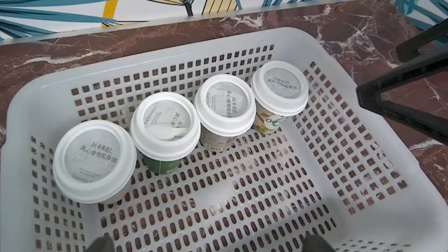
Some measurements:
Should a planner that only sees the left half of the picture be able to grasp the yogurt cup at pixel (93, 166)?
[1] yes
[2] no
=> 1
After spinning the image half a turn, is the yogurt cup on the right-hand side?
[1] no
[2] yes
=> 2
